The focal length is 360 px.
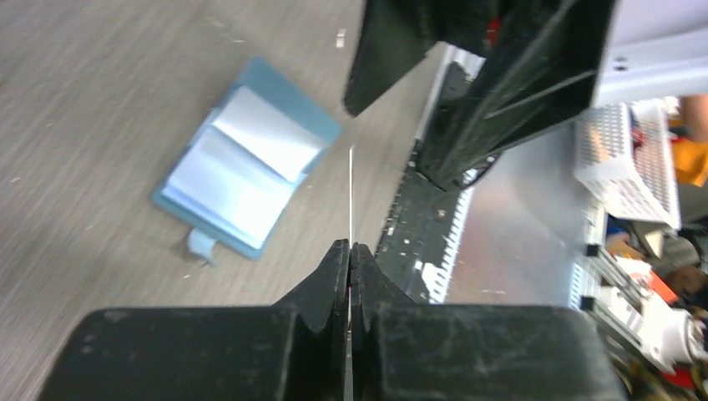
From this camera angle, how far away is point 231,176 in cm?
32.1

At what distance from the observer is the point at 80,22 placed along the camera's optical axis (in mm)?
276

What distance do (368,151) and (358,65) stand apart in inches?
9.17

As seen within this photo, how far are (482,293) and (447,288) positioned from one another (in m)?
0.080

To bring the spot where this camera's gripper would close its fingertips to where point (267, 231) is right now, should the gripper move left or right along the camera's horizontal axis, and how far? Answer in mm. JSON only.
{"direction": "left", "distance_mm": 77}

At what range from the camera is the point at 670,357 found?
0.851 metres

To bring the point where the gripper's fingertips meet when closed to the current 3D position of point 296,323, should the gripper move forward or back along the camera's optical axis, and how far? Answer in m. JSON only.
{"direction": "back", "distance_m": 0.110}

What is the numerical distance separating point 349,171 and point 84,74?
25.4 cm

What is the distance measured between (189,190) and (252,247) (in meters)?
0.074

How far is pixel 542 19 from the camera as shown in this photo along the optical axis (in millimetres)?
130

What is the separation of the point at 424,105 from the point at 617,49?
0.731 ft

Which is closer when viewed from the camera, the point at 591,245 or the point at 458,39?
the point at 458,39

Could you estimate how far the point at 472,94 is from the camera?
151 millimetres

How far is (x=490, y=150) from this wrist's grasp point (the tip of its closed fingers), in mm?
85

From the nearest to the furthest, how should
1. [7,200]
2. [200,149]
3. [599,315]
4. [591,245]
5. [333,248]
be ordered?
[333,248]
[7,200]
[200,149]
[599,315]
[591,245]

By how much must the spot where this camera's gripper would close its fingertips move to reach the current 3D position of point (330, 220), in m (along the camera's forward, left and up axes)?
(0.242, 0.023, -0.002)

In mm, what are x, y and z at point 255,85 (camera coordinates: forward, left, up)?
(323, 89, 104)

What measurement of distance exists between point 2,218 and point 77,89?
104 mm

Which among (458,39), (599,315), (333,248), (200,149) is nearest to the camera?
(333,248)

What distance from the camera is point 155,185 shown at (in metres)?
0.294

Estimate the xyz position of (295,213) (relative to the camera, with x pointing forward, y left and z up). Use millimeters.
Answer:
(368, 60, -12)

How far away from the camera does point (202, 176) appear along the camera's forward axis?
306mm

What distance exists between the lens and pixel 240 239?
1.049 ft

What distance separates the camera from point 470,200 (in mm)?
540

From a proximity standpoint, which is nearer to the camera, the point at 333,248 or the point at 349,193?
the point at 333,248

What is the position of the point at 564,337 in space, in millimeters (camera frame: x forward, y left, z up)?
(32, -19, -12)
